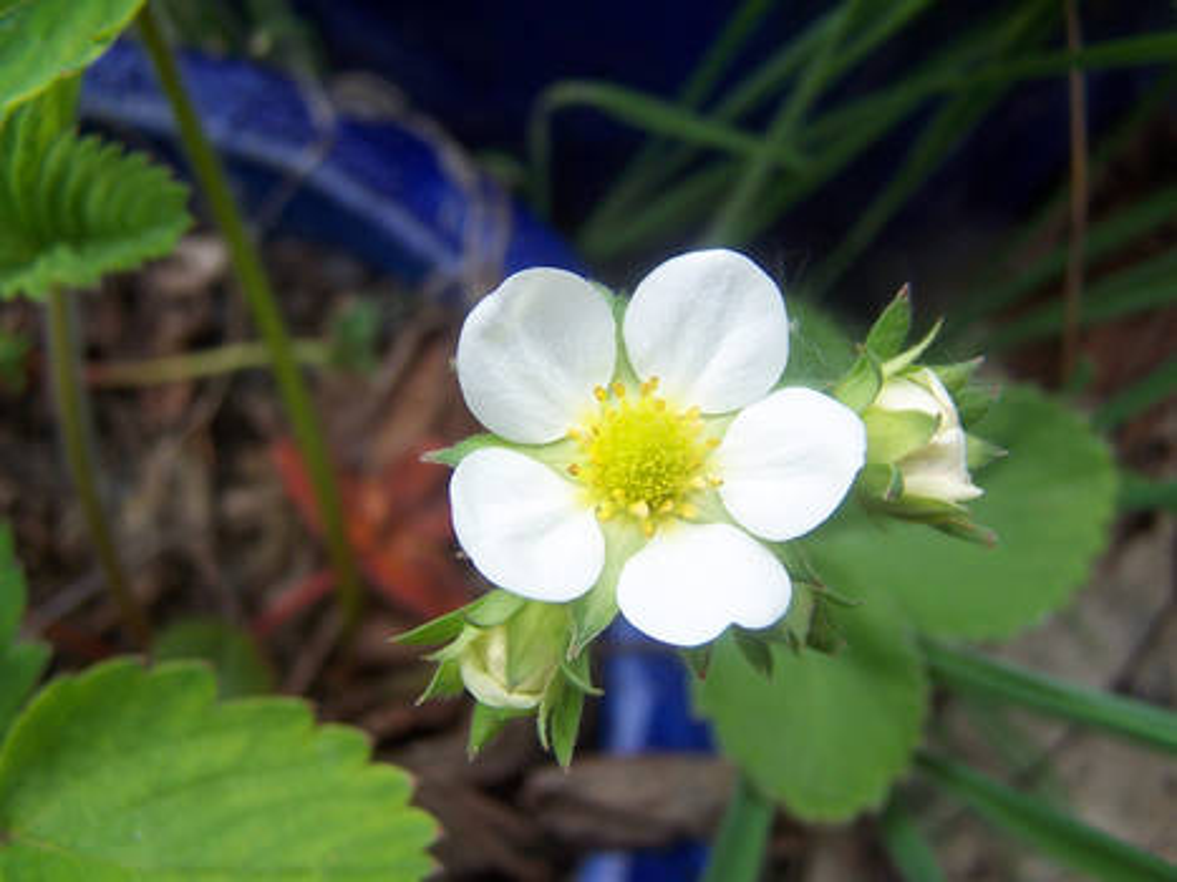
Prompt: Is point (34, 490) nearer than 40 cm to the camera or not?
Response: yep

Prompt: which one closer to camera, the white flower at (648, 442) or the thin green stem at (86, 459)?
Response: Pretty sure it's the white flower.

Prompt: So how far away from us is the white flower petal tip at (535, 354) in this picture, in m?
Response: Close to 0.118 m.

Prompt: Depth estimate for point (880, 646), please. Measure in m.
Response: It's 0.156 m away.

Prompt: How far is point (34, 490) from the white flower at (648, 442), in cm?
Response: Best guess: 8.2 cm.

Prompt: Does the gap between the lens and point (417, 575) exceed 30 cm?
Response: nope

